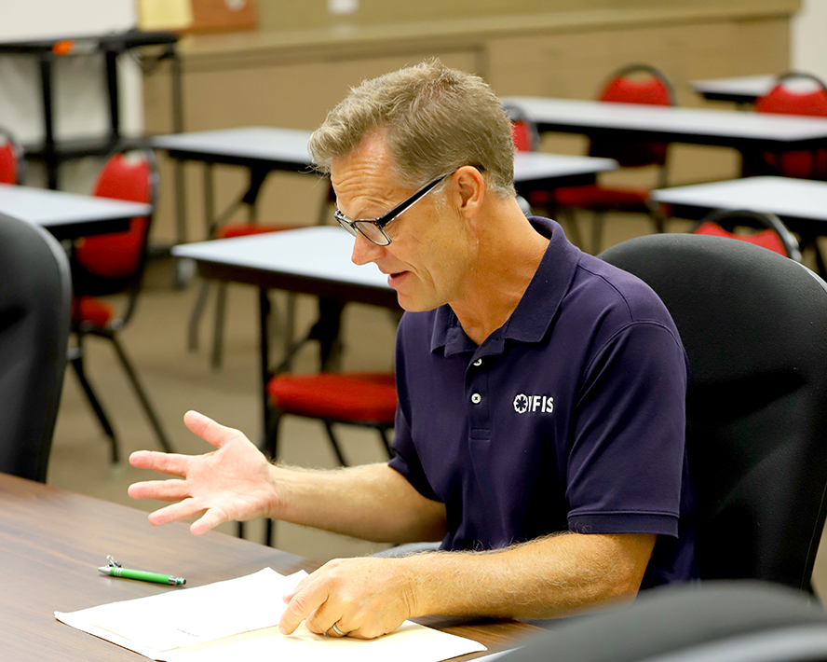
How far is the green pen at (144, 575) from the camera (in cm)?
318.3
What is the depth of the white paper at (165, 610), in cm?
308.1
